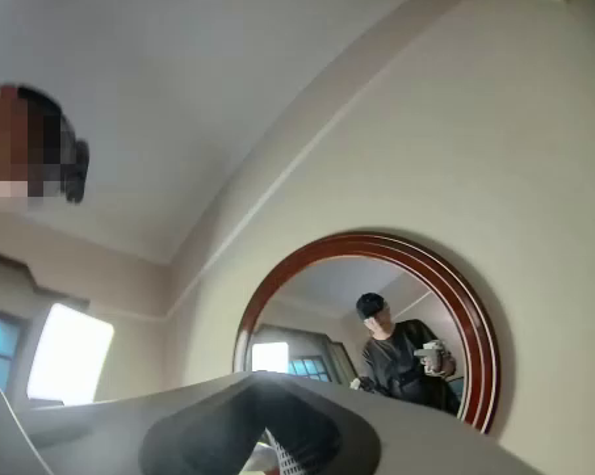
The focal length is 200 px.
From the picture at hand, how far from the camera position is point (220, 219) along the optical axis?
1181 millimetres

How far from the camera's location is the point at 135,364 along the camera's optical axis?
2.623 feet

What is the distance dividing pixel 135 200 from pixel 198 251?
0.608 meters

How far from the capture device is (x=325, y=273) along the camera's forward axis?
62.0 cm

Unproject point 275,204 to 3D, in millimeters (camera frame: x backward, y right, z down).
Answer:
(-959, -106, -164)

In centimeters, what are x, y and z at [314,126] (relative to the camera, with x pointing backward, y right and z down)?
(-105.0, 10.4, -60.9)

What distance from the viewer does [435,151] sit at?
578 millimetres

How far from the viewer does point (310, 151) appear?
980 millimetres

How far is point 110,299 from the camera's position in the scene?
936 mm

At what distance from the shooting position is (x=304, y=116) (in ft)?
3.876

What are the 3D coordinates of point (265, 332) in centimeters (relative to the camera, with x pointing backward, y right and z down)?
(-64.6, -10.7, 33.9)

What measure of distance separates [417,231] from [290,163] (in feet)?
2.289

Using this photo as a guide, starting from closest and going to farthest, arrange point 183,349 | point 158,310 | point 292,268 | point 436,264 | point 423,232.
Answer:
point 436,264
point 423,232
point 292,268
point 183,349
point 158,310

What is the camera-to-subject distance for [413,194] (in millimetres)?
564

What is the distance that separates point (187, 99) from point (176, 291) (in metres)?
1.264

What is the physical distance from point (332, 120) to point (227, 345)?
1.178 meters

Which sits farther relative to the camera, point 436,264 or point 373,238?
point 373,238

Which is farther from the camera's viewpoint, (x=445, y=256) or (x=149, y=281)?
(x=149, y=281)

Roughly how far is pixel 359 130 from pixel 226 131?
810 mm

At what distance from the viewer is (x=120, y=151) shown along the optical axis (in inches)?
35.96

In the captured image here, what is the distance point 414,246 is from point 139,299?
5.311ft

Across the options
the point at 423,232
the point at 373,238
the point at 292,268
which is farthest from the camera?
the point at 292,268

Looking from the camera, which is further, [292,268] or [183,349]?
[183,349]
